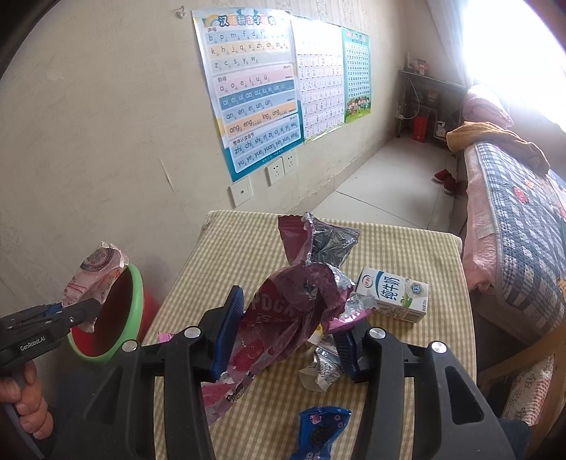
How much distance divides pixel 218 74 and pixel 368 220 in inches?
37.28

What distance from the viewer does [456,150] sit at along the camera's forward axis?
3.104 feet

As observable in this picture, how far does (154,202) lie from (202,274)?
291mm

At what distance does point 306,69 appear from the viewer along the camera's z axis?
67.6 cm

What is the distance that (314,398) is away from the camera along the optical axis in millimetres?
219

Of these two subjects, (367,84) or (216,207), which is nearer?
(216,207)

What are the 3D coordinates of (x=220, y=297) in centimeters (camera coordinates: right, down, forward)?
(-10.3, 9.7, 34.0)

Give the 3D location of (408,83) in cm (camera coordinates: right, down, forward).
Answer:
(123.6, -153.5, 147.7)

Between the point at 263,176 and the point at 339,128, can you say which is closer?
the point at 263,176

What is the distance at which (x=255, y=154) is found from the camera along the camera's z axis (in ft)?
2.354

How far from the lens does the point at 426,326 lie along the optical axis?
257 millimetres

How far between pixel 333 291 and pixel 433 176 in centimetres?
172.0

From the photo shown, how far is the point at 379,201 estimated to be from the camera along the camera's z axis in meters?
1.164

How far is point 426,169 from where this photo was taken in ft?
4.528

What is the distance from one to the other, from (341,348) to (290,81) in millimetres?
855

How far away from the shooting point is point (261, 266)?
37.7 cm

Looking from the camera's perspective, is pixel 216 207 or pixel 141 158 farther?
pixel 216 207

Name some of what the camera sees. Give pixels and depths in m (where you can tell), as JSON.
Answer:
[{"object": "crumpled magenta foil wrapper", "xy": [297, 301], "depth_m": 0.090}, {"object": "milk carton", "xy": [393, 297], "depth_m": 0.263}, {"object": "yellow checked table", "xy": [406, 247], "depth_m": 0.363}, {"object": "bed", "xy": [520, 219]}, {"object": "blue wrapper", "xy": [322, 427]}]
